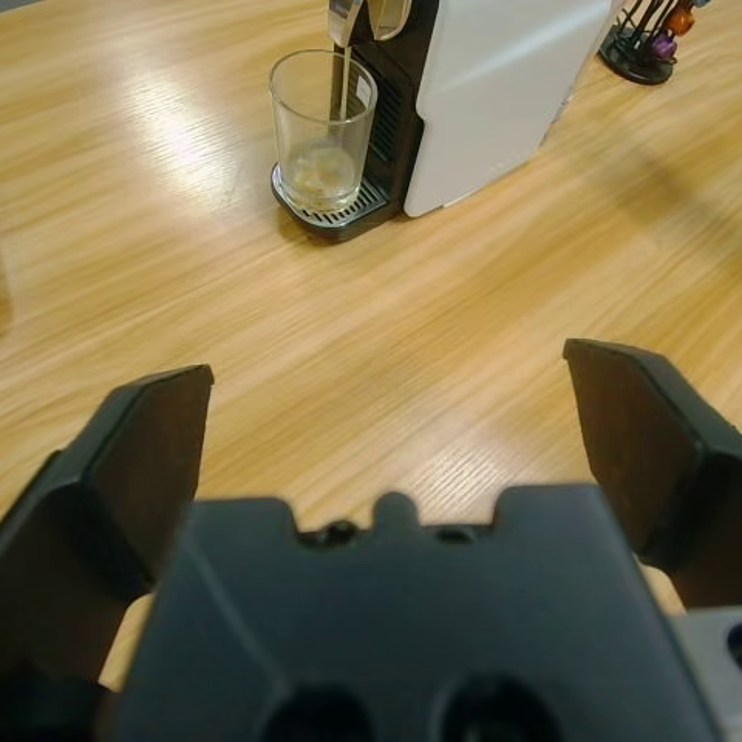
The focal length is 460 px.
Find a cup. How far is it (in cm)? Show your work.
Pixel: (331, 158)
Edges: (275, 130), (370, 130)
Apparent size = 370 - 275 = 95 px
True size ≈ 6.4 cm
Distance from the camera = focal length × true size / apparent size = 460 × 6.4 / 95 = 31.0 cm
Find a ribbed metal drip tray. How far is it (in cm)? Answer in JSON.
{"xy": [373, 200], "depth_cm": 38.5}
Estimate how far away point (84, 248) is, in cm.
35.0
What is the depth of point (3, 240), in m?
0.341
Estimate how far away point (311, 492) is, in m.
0.312
